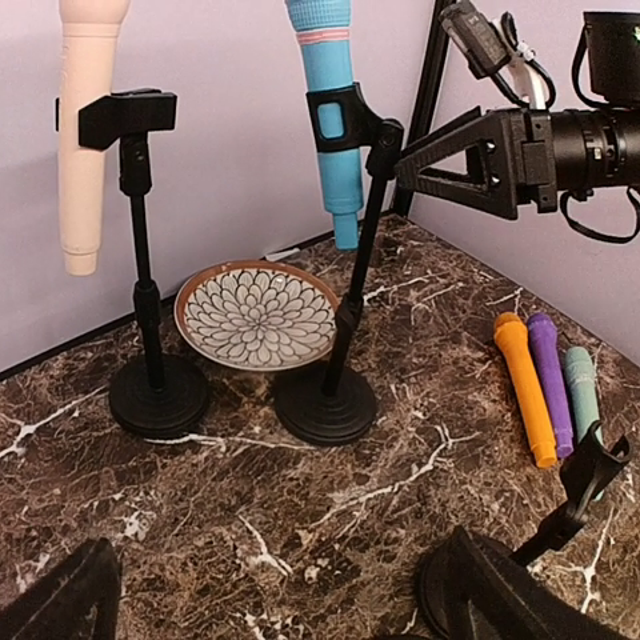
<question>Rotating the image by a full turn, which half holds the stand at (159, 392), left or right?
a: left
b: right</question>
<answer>a</answer>
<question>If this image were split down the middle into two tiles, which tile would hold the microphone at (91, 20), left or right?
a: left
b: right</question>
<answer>a</answer>
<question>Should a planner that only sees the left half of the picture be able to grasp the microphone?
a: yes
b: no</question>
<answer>a</answer>
